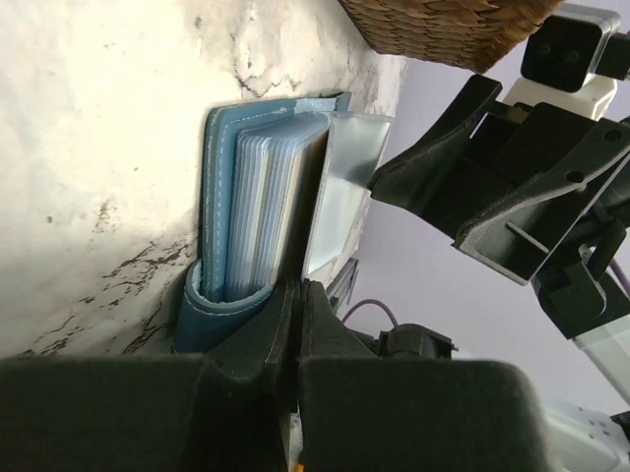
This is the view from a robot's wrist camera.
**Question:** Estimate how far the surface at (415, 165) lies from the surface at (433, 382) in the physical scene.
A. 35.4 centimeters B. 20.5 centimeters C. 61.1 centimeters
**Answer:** B. 20.5 centimeters

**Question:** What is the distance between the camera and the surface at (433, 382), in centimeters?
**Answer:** 3.2 centimeters

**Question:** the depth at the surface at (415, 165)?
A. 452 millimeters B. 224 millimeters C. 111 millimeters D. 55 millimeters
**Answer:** B. 224 millimeters

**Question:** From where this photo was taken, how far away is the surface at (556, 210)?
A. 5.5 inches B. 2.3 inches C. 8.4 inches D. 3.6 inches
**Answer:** C. 8.4 inches

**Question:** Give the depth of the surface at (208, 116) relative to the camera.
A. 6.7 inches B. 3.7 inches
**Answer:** B. 3.7 inches

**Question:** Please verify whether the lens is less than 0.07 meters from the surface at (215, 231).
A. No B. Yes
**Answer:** A. No

